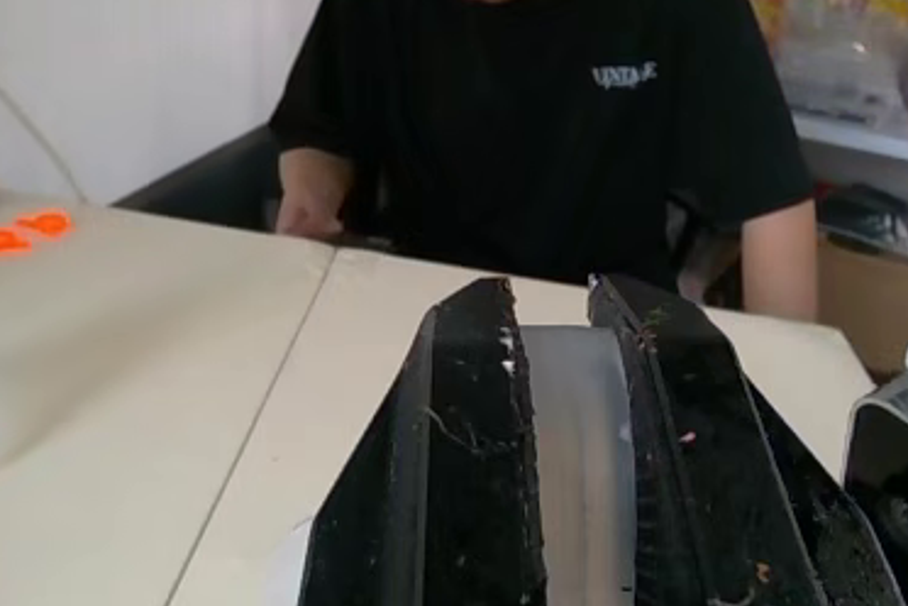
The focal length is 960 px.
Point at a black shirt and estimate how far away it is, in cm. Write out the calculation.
Pixel: (528, 130)
Edge pixels: (279, 140), (772, 71)
Span in the image = √((772 − 279)² + (140 − 71)²) = 498 px
True span ≈ 53.6 cm
Distance = focal length × true span / span in the image = 960 × 53.6 / 498 = 103.3 cm
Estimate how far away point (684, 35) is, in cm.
95.4
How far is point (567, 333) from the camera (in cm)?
9.0
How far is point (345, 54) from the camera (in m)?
1.032
